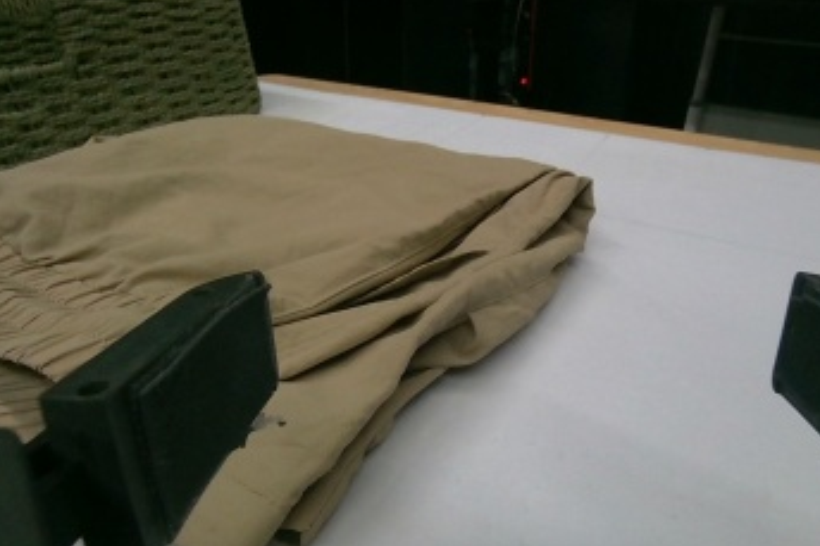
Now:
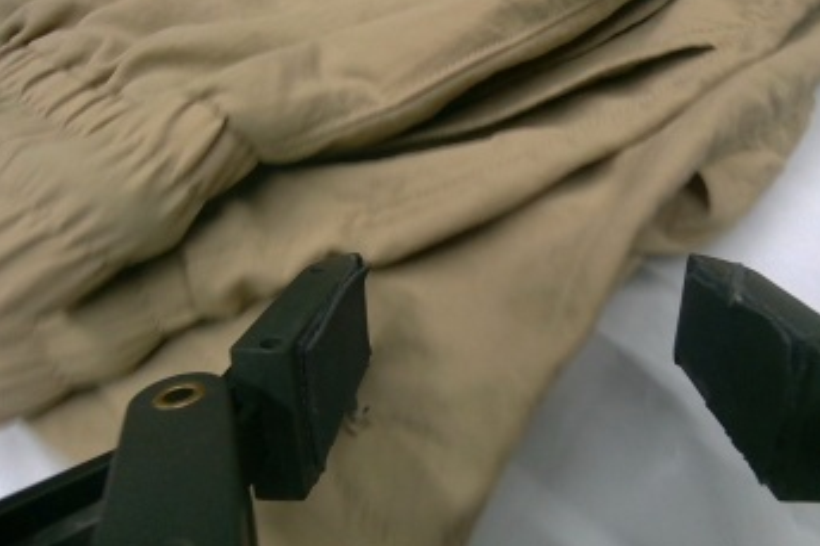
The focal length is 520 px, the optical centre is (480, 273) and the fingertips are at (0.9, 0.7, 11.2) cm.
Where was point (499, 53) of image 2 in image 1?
[372, 276]
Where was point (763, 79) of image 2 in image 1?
[503, 266]
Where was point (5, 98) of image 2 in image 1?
[33, 291]
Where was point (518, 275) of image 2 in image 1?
[362, 372]
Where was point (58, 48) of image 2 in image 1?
[78, 270]
